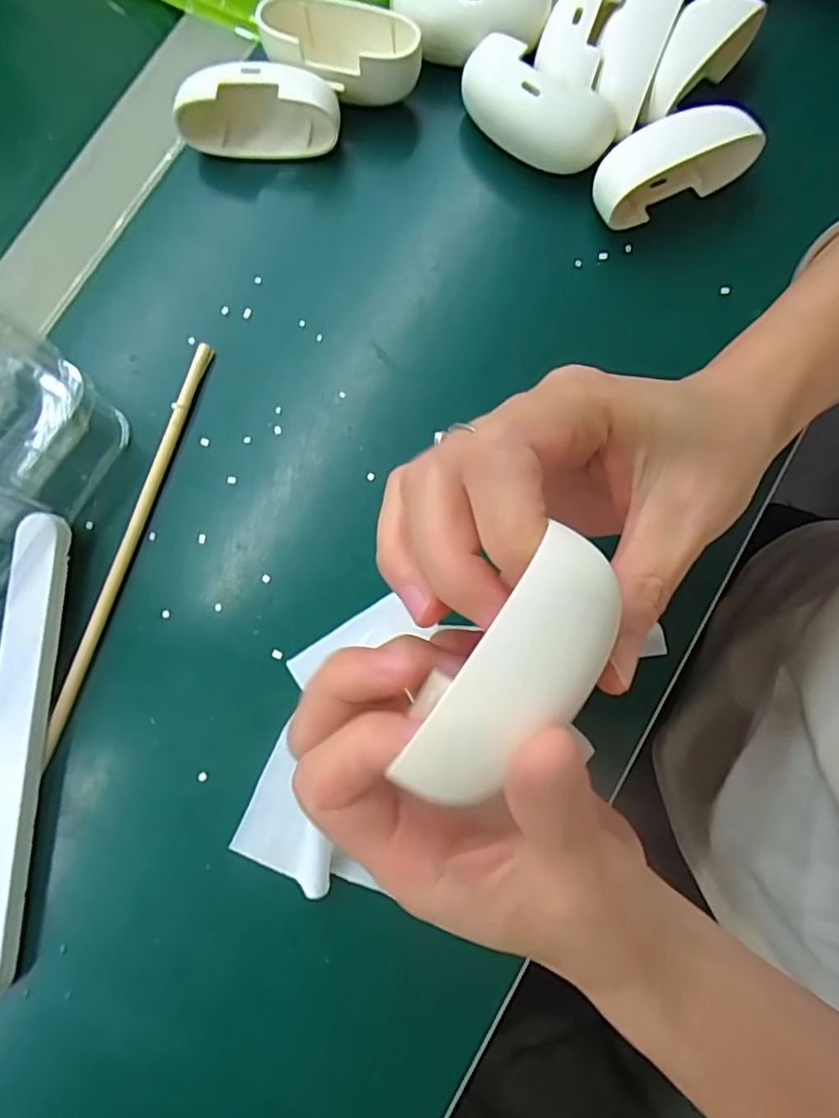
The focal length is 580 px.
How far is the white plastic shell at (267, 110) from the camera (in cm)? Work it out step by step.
Opposite edges: (173, 110), (340, 110)
Physical size ≈ 7.2 cm
Size in pixels = 340 − 173 = 167 px
Distance from the camera = focal length × physical size ÷ size in pixels = 580 × 7.2 ÷ 167 = 25.0 cm
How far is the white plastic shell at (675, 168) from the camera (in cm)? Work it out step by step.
Opposite edges: (592, 197), (760, 125)
Physical size ≈ 7.7 cm
Size in pixels = √((760 − 592)² + (197 − 125)²) = 183 px
Distance from the camera = focal length × physical size ÷ size in pixels = 580 × 7.7 ÷ 183 = 24.4 cm
